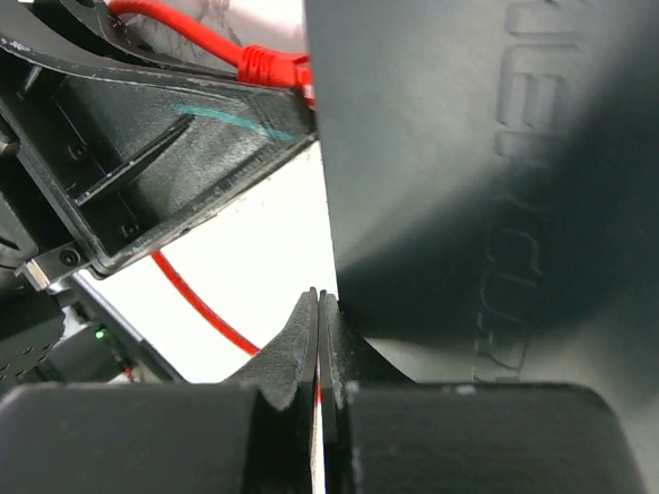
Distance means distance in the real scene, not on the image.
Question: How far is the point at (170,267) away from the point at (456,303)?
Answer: approximately 0.204 metres

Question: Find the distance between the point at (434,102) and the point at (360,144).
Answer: approximately 0.024 metres

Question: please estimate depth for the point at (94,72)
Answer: approximately 0.124 metres

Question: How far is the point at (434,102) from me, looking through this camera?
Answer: approximately 0.093 metres

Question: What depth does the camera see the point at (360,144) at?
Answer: approximately 0.111 metres

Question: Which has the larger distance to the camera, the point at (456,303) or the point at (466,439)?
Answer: the point at (456,303)

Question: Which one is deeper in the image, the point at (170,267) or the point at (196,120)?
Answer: the point at (170,267)

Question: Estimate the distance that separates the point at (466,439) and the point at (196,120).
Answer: approximately 0.114 metres

